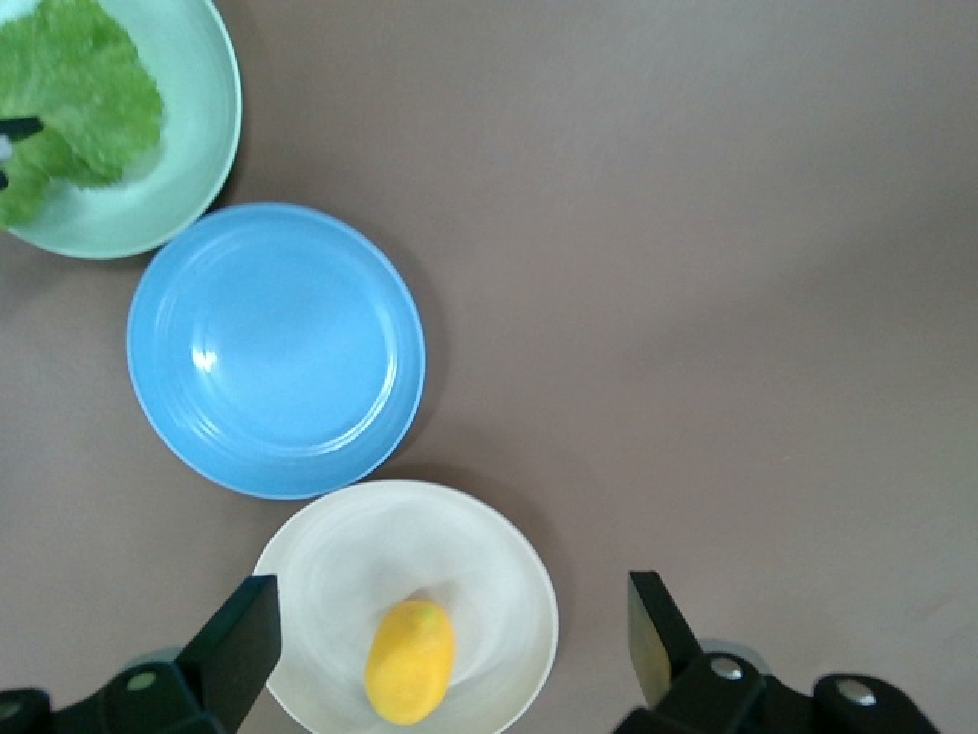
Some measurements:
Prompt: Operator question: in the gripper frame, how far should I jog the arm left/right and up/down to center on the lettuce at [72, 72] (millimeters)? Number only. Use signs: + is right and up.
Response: (-240, 215)

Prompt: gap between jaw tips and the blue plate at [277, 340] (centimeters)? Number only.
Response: 28.7

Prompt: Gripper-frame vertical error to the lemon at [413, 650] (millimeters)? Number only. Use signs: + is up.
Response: -148

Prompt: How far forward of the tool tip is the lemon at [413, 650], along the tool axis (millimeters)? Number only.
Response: 204

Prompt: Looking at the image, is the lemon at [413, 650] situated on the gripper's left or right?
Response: left

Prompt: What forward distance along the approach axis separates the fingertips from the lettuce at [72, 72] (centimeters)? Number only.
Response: 21.7

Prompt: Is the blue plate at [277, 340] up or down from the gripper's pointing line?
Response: up

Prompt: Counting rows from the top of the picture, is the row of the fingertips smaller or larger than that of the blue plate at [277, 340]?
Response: larger

